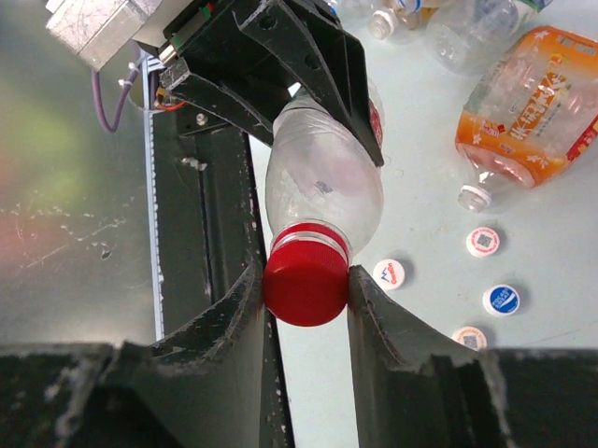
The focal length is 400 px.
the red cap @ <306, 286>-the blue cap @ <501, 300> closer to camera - The red cap.
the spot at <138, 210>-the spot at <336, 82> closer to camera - The spot at <336, 82>.
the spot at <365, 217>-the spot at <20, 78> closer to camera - The spot at <365, 217>.
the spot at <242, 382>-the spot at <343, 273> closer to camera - The spot at <242, 382>.
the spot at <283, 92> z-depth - 26.0 centimetres.
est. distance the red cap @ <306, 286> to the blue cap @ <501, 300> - 30.3 centimetres.
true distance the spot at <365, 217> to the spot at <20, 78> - 63.8 centimetres.
